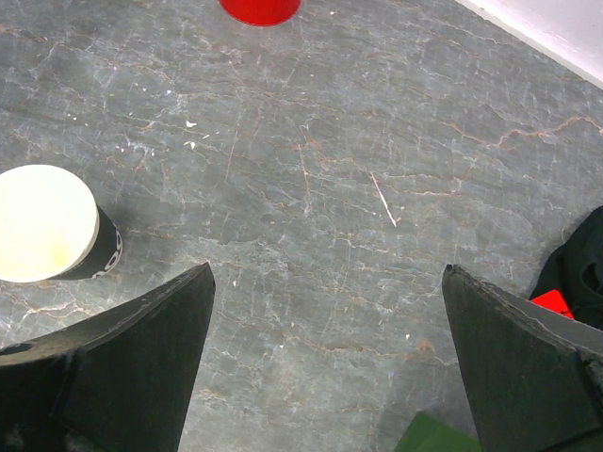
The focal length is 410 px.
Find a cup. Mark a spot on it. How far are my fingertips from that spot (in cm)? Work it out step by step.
Where the fingertips would meet: at (327, 273), depth ≈ 15.0 cm
Cup: at (40, 234), depth ≈ 29.8 cm
Forward = object depth - fingertip depth = 29.8 - 15.0 = 14.8 cm
Right of the fingertips ≈ -21.3 cm
Down from the fingertips ≈ -1.1 cm
Straight-line distance = √(forward² + right² + down²) = √(14.8² + (-21.3)² + (-1.1)²) = 26.0 cm
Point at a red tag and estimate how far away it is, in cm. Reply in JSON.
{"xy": [551, 297], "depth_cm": 44.0}
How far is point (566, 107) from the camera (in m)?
0.545
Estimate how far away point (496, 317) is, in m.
0.102
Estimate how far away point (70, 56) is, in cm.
44.5
